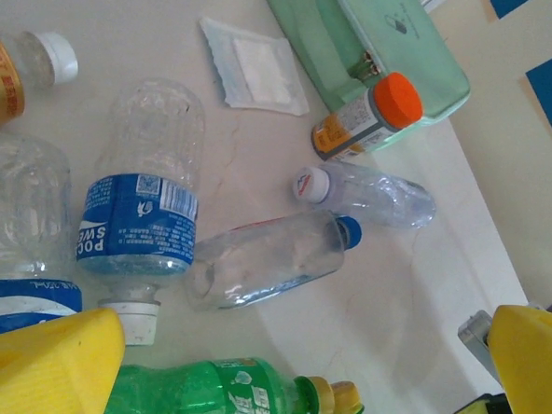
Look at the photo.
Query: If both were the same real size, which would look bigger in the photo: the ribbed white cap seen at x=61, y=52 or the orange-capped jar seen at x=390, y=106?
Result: The ribbed white cap.
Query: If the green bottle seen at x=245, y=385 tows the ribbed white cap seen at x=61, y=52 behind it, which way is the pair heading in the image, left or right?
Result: Right.
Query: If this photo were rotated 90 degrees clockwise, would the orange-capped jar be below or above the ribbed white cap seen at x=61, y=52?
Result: Below.
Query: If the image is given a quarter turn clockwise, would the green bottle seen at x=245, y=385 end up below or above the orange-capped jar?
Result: Above.
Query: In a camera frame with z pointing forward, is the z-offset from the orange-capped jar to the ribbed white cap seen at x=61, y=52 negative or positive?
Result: Negative.
